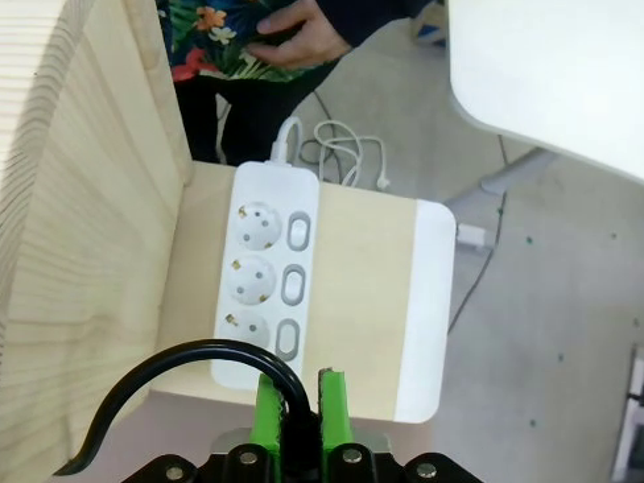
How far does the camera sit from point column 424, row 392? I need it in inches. About 15.7 inches.
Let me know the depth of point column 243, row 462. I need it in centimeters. About 9.8 centimeters.
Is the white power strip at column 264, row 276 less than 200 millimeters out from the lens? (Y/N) N.
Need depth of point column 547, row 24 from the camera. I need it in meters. About 0.598 meters.
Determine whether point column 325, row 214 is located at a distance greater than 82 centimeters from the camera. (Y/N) N.
